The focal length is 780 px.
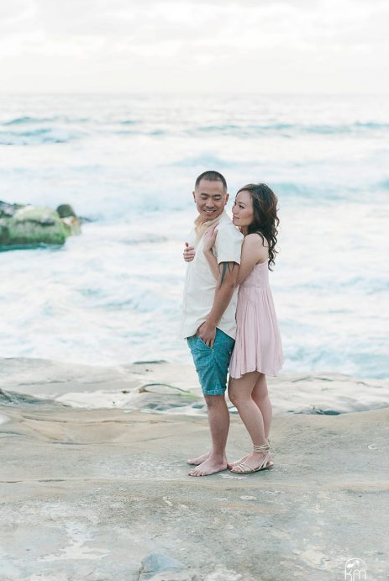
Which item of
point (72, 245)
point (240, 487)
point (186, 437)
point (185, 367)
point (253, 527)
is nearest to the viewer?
point (253, 527)

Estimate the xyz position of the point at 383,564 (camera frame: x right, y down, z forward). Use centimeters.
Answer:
(70, 101, 291)

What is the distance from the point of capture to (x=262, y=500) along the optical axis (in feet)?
11.5

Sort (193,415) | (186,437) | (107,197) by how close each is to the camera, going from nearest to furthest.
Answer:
(186,437)
(193,415)
(107,197)

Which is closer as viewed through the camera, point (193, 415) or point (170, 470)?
point (170, 470)

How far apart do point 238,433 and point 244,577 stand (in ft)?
7.57

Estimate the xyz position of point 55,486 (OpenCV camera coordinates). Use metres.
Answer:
(-0.66, 0.92, 3.69)

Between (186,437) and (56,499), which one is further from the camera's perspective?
(186,437)

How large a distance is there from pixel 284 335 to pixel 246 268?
6631 mm

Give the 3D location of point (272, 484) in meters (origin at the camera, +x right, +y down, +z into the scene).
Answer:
(0.38, 0.94, 3.80)

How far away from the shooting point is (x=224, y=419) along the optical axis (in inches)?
164

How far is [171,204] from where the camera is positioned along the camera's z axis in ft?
70.4

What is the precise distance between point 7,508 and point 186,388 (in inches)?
150

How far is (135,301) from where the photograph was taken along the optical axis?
477 inches

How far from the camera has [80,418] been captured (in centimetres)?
580

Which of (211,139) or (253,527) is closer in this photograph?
(253,527)

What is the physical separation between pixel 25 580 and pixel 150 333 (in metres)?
7.90

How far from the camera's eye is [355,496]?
11.7 feet

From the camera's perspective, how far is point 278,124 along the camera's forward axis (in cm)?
3319

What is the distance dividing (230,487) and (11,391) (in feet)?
10.7

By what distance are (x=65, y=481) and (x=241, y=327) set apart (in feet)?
3.82

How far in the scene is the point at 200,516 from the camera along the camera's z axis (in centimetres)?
327

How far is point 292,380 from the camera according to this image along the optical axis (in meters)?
7.23
